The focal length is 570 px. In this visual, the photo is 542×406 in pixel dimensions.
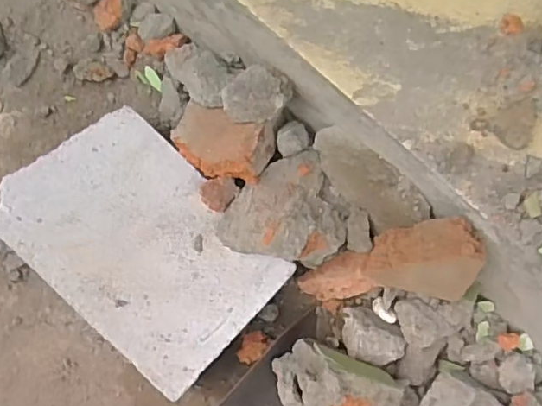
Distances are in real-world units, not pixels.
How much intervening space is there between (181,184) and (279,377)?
0.797 ft

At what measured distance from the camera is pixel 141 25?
690mm

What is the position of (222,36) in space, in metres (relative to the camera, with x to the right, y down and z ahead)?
(-0.052, -0.178, 0.615)

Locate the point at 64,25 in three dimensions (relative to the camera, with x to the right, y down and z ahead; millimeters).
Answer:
(-254, -219, 703)

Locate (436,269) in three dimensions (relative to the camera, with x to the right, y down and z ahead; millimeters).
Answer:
(161, 65, 558)

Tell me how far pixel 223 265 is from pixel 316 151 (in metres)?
0.161

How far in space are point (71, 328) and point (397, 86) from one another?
0.464m

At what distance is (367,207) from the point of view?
627mm

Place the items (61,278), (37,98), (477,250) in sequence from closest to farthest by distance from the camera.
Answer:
(477,250) < (61,278) < (37,98)

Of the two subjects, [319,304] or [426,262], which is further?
[319,304]

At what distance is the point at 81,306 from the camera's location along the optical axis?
60.4 centimetres

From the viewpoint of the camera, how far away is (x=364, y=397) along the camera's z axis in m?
0.613

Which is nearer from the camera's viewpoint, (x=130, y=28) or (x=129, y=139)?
(x=129, y=139)

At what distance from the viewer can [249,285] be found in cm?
61.7

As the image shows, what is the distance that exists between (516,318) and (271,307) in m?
0.286

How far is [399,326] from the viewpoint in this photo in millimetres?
669

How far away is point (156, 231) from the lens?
0.616 metres

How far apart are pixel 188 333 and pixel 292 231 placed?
158mm

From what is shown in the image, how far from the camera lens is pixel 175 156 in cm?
62.3

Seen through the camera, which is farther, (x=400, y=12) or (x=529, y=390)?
(x=529, y=390)

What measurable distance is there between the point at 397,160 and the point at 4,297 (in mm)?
482

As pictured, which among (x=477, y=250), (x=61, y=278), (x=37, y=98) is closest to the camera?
(x=477, y=250)

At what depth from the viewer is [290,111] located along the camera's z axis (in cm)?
64.8
